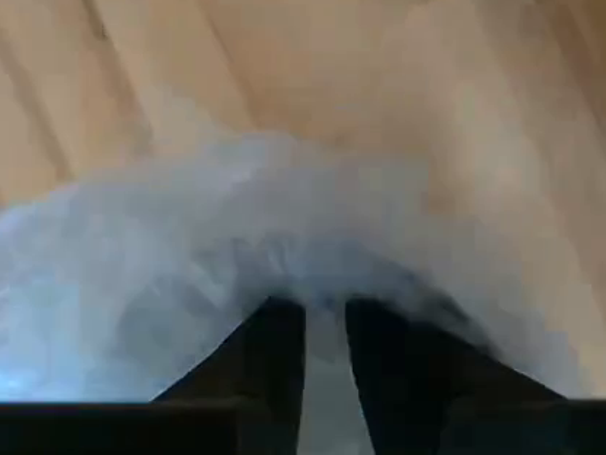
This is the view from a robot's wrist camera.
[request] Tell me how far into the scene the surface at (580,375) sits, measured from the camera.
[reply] 16.4 centimetres
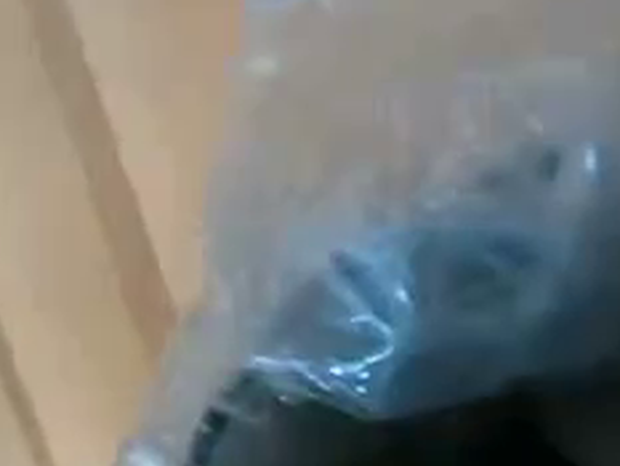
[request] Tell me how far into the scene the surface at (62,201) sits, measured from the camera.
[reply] 16.4 centimetres
